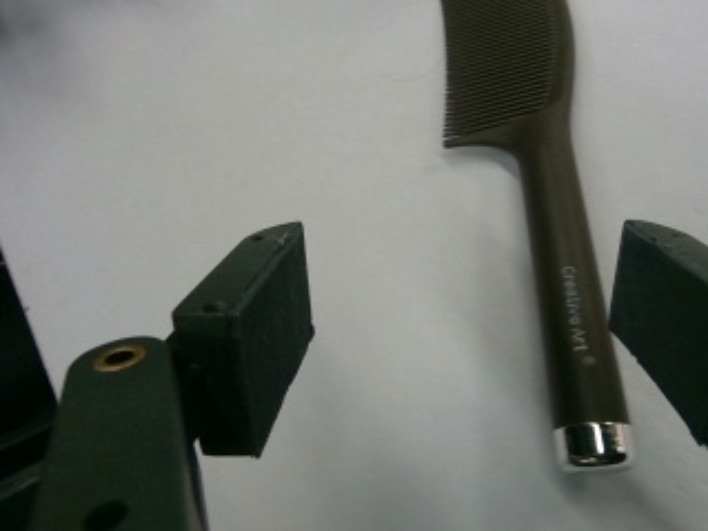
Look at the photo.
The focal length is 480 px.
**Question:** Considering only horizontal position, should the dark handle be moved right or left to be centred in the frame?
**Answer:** left

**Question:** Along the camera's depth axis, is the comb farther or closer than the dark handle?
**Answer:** farther

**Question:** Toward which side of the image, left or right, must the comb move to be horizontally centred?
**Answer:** left

